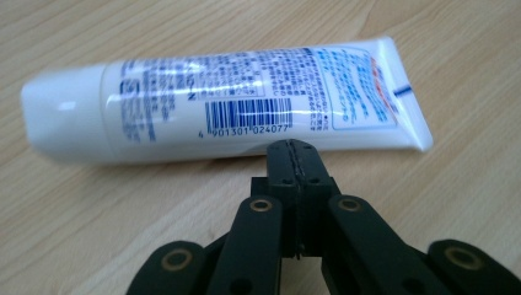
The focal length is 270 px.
**Question:** For a 10 centimeters opening, is the white toothpaste tube narrow enough? Reply YES or NO.
**Answer:** YES

**Question:** What is the maximum extent of the white toothpaste tube?
**Answer:** 15.9 centimeters

**Question:** How far away from the viewer does the white toothpaste tube sit?
**Answer:** 10.2 centimeters

